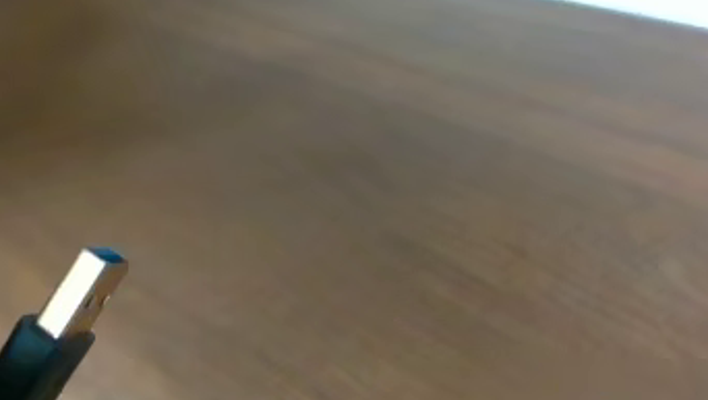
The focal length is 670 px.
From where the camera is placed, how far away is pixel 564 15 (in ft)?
1.872

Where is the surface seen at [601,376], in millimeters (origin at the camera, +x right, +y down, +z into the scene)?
(135, 98, 397)

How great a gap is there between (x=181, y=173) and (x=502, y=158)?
0.260 metres

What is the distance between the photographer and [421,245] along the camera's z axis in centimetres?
47.2

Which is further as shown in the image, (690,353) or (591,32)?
(591,32)

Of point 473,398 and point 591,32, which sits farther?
point 591,32

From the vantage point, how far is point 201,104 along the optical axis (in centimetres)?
61.0

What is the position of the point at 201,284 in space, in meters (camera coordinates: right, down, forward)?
(-0.114, 0.063, 0.492)

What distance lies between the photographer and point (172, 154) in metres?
0.581

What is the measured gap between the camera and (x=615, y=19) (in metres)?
0.555

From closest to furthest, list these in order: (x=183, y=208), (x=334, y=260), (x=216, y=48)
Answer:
(x=334, y=260) < (x=183, y=208) < (x=216, y=48)

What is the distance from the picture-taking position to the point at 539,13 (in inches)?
22.81

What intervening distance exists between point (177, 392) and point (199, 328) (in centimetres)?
4.8

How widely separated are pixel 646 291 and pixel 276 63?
36.1 centimetres

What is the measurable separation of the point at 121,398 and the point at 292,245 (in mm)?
163

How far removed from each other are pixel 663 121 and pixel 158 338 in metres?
0.382

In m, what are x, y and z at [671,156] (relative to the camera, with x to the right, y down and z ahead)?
(0.204, -0.029, 0.472)

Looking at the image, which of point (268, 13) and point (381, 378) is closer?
point (381, 378)

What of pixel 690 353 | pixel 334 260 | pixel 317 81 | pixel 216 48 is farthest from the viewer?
pixel 216 48

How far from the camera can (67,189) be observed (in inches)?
23.04

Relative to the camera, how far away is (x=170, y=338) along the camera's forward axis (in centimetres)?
46.9

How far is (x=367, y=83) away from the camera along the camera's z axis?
577 mm

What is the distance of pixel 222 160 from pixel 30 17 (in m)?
0.411
